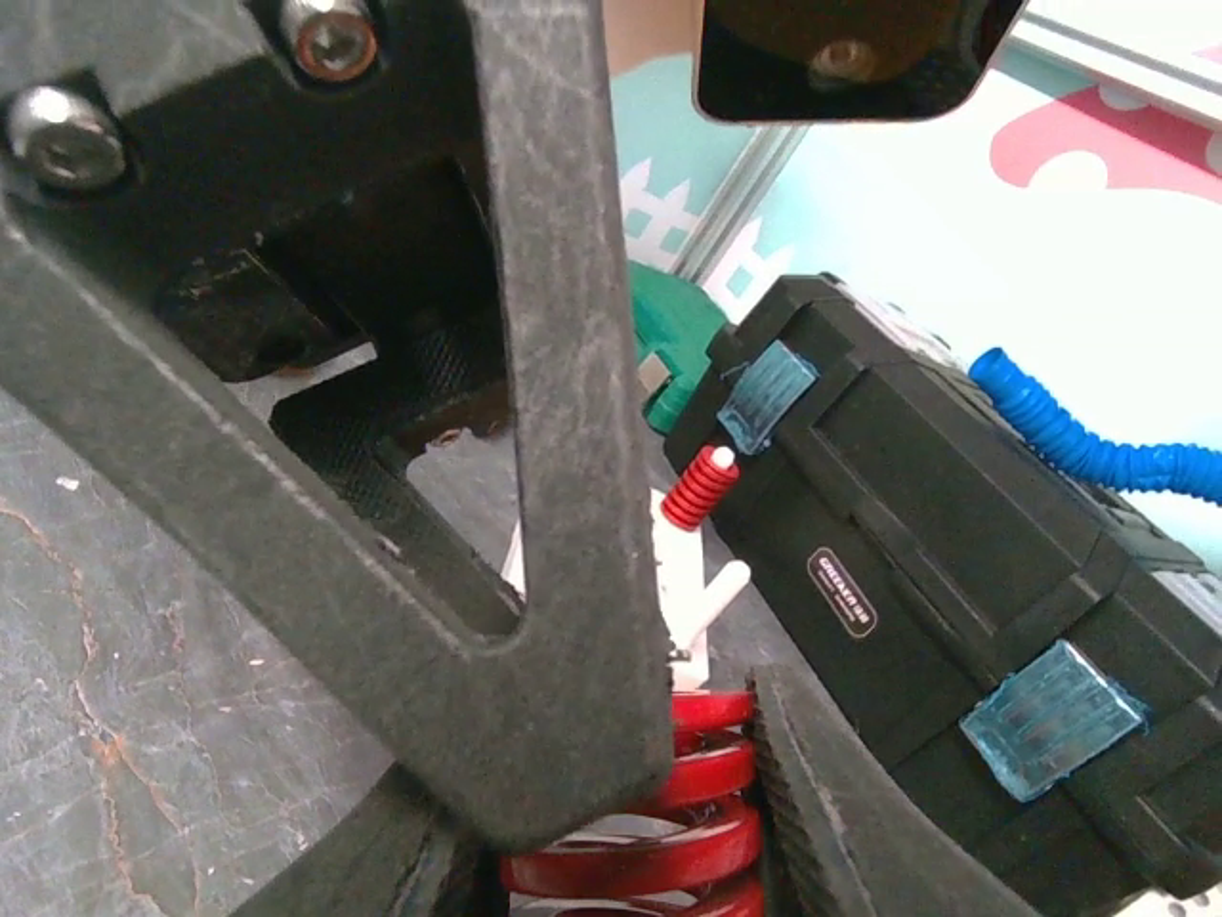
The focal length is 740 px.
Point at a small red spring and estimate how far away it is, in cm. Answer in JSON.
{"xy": [711, 476], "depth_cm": 47.0}
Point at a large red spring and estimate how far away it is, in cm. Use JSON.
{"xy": [694, 870], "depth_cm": 7.4}
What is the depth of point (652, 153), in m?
0.750
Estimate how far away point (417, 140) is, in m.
0.071
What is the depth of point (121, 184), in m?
0.060
